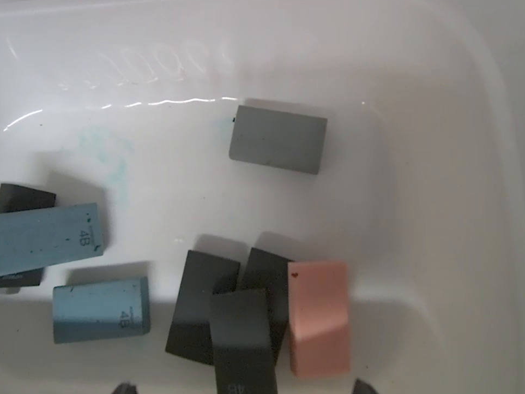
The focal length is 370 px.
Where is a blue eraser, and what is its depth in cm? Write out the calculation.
Pixel: (99, 311)
Edge pixels: (53, 314), (149, 305)
Apparent size = √((149 − 53)² + (314 − 305)²) = 96 px
True size ≈ 4.7 cm
Distance = focal length × true size ÷ apparent size = 370 × 4.7 ÷ 96 = 18.1 cm
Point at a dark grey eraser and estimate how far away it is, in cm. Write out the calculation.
Pixel: (245, 364)
Edge pixels: (213, 354), (271, 348)
Apparent size = √((271 − 213)² + (354 − 348)²) = 58 px
True size ≈ 2.5 cm
Distance = focal length × true size ÷ apparent size = 370 × 2.5 ÷ 58 = 15.9 cm
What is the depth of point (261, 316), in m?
0.160
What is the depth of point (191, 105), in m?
0.195
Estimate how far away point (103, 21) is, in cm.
15.0
